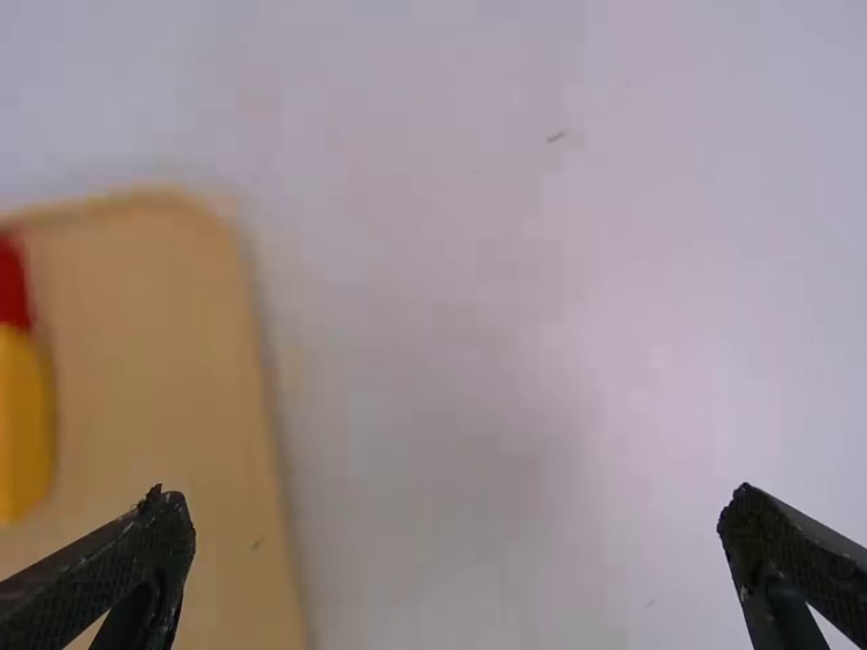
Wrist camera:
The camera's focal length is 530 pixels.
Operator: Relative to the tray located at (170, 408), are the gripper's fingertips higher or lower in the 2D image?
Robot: The gripper's fingertips are lower in the 2D image.
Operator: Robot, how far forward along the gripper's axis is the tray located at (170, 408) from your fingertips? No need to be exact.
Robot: 0.09 meters or so.
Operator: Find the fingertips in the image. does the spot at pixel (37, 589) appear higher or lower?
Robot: In the image, the spot at pixel (37, 589) appears lower than the fingertips.
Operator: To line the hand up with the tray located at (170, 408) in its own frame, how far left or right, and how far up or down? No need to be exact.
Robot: It's 0.10 meters to the left and 0.04 meters down.
